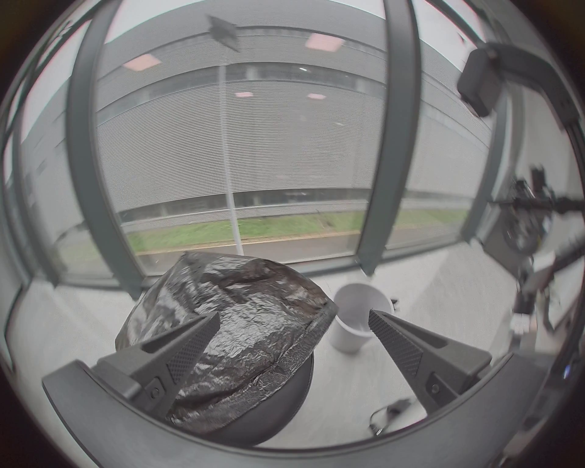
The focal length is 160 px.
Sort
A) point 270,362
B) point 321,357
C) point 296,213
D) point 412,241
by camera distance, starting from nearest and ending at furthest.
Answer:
point 270,362 → point 321,357 → point 296,213 → point 412,241

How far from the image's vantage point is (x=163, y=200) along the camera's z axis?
22.60 inches

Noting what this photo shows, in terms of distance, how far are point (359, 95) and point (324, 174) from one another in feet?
1.323

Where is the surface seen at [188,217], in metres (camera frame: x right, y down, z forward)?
(-0.472, -0.078, 0.643)

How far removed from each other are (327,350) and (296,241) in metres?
0.536

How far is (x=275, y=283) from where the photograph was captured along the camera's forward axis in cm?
27.4

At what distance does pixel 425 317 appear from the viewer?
1.995 ft

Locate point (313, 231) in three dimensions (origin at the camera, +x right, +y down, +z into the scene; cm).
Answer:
(11.1, -1.6, 82.9)

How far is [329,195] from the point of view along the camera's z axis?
28.93 inches

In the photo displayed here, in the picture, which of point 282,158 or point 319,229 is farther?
point 319,229

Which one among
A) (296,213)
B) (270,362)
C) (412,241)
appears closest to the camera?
(270,362)

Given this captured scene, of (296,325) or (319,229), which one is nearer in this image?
(296,325)

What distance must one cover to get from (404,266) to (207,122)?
132.9cm

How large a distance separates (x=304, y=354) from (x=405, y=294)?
0.840m

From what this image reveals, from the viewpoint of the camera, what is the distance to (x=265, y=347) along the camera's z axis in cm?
19.0

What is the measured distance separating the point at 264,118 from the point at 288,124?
0.092 metres

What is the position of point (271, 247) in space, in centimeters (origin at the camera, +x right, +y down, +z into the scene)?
(-10.7, 6.6, 82.7)

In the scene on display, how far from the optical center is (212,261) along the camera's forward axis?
0.280m

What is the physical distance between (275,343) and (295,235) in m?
0.640

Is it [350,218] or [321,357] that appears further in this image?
[350,218]

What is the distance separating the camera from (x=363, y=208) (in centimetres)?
81.4

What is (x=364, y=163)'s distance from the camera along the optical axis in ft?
2.223

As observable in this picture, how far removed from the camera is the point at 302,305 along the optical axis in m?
0.256
